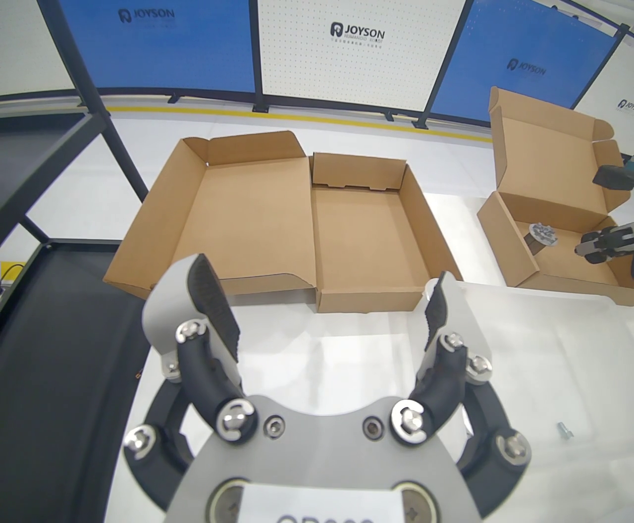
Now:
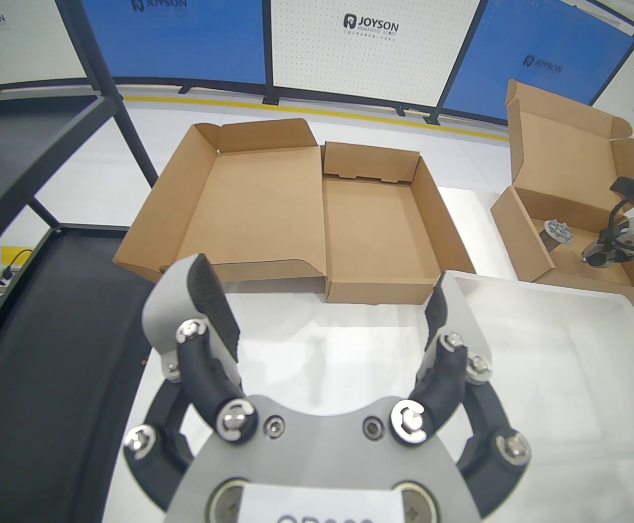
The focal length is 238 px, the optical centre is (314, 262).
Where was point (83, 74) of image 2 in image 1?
[72, 86]
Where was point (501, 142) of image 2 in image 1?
[488, 145]
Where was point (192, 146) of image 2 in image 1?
[181, 160]
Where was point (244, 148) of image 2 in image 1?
[234, 160]
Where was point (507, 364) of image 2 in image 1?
[497, 367]
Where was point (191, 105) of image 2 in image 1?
[181, 114]
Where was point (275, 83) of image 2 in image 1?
[265, 91]
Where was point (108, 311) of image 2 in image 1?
[101, 326]
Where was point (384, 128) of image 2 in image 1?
[373, 133]
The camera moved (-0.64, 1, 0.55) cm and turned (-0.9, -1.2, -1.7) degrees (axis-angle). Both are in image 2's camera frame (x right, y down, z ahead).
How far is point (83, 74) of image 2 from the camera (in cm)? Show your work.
Match in image 1: (72, 86)
Lens distortion: too large to triangulate
Depth ≈ 140.4 cm
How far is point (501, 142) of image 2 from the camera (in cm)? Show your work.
Match in image 1: (488, 145)
Lens distortion: too large to triangulate
Depth ≈ 180.4 cm
